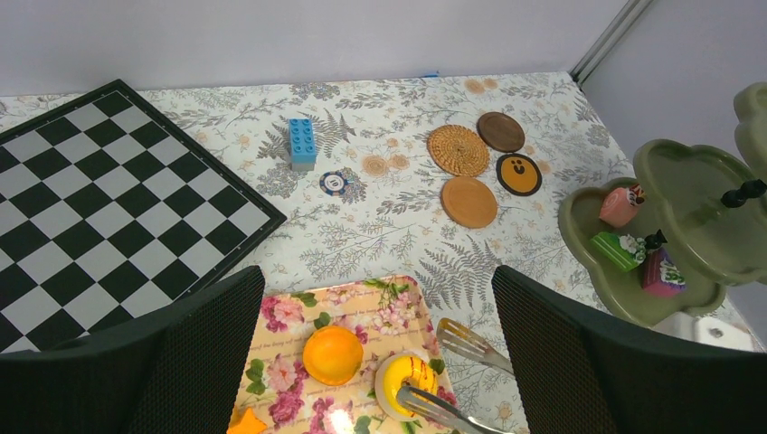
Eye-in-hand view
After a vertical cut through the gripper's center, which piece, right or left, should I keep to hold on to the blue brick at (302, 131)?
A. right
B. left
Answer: B
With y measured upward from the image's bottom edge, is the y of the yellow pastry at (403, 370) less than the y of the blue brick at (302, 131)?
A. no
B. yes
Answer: B
